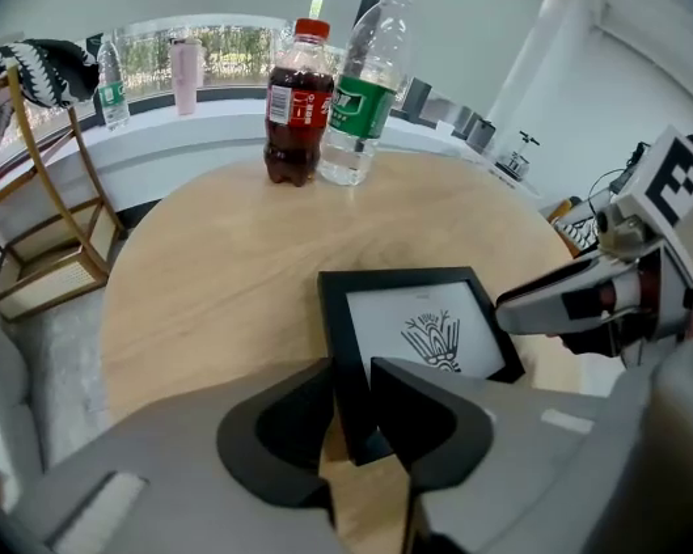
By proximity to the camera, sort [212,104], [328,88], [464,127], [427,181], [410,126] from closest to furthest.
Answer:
1. [328,88]
2. [427,181]
3. [212,104]
4. [410,126]
5. [464,127]

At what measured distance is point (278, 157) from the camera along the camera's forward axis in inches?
6.81

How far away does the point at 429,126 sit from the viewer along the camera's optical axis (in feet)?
4.054

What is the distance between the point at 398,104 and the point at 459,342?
5.320ft

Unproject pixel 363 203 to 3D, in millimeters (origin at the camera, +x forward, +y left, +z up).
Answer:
(220, -20, 86)

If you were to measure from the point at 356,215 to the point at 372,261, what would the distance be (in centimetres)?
6.3

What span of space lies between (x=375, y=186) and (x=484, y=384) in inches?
9.98

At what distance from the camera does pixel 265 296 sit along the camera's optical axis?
0.129 metres

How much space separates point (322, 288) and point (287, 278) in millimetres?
30

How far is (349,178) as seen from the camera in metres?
0.223

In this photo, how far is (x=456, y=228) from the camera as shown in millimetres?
245

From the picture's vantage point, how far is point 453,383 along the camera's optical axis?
6.5 centimetres

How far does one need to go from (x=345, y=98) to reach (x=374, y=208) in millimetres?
121

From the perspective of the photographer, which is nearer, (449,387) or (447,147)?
(449,387)

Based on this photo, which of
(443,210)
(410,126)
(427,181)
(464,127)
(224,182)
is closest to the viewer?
(224,182)

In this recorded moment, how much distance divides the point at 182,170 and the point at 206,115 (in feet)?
0.725

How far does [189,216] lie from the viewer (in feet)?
0.485

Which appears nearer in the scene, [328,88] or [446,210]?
[328,88]

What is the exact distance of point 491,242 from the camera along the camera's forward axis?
10.01 inches

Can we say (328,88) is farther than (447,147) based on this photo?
No

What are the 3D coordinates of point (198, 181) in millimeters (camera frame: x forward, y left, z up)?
(176, 166, 104)

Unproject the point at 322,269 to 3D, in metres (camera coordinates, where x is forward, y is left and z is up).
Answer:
(0.153, 0.019, 0.006)

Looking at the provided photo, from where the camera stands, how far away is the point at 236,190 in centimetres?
18.1
